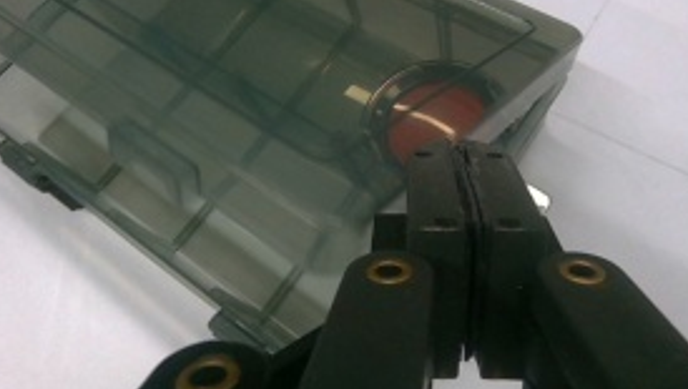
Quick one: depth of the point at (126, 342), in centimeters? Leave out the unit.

21.6

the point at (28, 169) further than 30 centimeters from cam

No

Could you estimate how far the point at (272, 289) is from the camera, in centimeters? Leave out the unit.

20.9

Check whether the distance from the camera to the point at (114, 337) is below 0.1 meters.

No

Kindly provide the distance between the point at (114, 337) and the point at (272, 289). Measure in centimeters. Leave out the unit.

6.3

